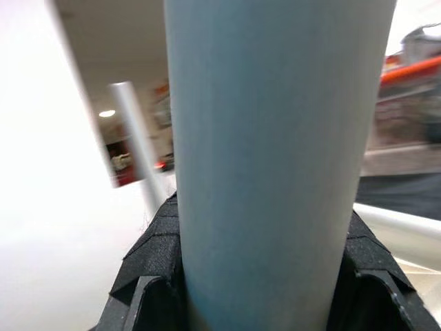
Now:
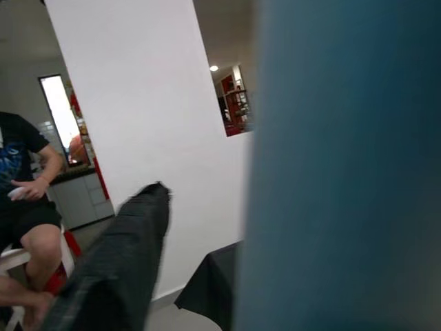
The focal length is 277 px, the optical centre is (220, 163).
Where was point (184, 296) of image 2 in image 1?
out of view
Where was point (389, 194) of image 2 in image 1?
out of view
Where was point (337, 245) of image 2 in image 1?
out of view
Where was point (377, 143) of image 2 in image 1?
out of view
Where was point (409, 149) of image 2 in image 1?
out of view
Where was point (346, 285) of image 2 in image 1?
out of view
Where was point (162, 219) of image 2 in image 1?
on the gripper
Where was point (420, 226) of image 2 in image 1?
out of view
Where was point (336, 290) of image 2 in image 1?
out of view
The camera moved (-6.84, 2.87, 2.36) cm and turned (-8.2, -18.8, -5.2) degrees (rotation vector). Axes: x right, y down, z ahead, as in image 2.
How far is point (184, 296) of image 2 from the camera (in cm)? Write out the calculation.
Match in image 1: out of view, so can't triangulate
Depth by eye ≈ 58.5 cm
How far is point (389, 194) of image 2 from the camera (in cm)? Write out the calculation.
Match in image 1: out of view, so can't triangulate
Depth by eye ≈ 4.9 cm
